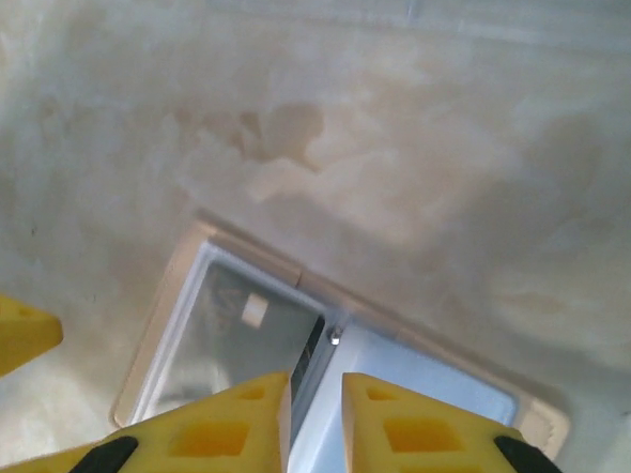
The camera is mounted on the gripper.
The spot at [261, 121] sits 18.0cm from the camera.
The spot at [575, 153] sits 13.6cm from the camera.
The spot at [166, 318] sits 19.3cm from the camera.
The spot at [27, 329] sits 17.2cm from the camera.
